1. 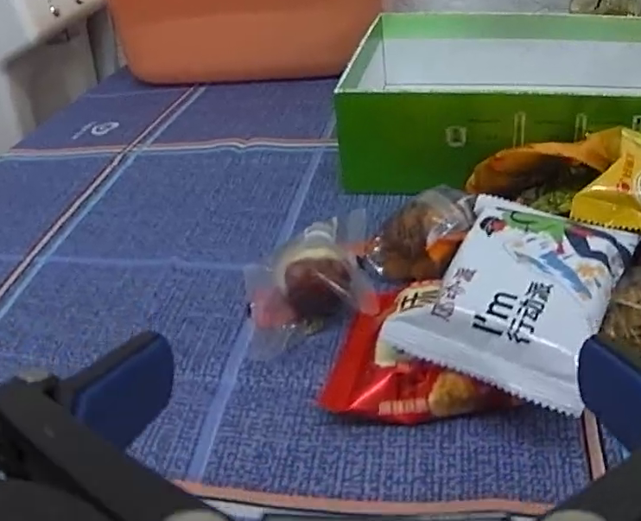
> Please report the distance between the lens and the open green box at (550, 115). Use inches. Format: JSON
{"estimate_in": 13.7}
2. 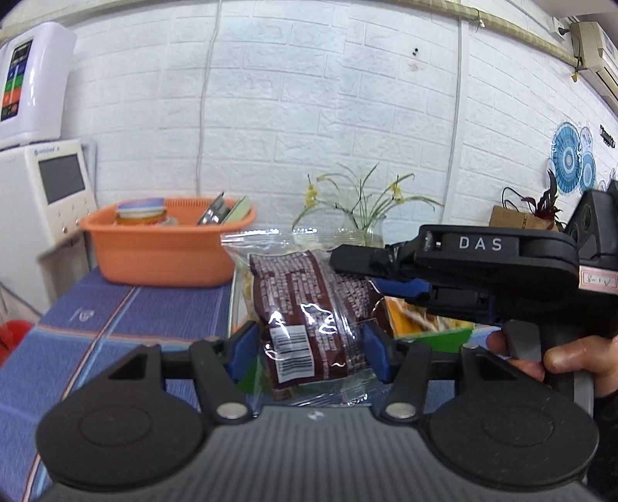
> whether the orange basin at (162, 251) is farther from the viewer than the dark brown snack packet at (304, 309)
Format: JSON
{"estimate": true}
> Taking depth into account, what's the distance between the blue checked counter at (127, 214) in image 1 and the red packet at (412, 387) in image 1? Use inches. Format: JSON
{"estimate_in": 9.7}
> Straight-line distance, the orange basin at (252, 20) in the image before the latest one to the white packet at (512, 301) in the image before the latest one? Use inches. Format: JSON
{"estimate_in": 16.9}
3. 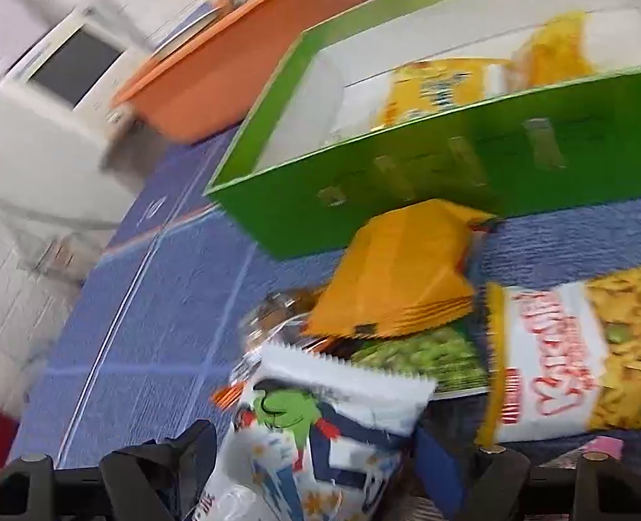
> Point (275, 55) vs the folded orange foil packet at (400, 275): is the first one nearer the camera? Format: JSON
{"estimate": false}
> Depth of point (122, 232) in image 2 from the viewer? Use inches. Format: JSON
{"estimate_in": 14.1}
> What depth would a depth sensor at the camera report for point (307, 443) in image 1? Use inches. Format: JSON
{"estimate_in": 9.8}
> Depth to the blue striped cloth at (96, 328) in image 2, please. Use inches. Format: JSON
{"estimate_in": 11.9}
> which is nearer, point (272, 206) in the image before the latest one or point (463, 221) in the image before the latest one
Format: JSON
{"estimate": "point (272, 206) in the image before the latest one"}
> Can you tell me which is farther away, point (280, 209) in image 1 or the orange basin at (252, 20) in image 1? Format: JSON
{"estimate": "orange basin at (252, 20) in image 1"}
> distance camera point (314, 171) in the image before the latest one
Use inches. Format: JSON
{"estimate_in": 26.2}
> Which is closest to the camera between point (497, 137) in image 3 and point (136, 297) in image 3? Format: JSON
{"estimate": "point (497, 137) in image 3"}
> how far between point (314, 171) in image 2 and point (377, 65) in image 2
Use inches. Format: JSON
{"estimate_in": 12.8}
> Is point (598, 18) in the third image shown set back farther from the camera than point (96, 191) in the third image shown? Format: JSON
{"estimate": false}
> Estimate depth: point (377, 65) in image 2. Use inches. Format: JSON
{"estimate_in": 23.3}
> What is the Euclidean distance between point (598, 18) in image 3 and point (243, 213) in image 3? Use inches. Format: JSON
{"estimate_in": 11.8}
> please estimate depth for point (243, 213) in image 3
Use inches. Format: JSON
{"estimate_in": 10.6}
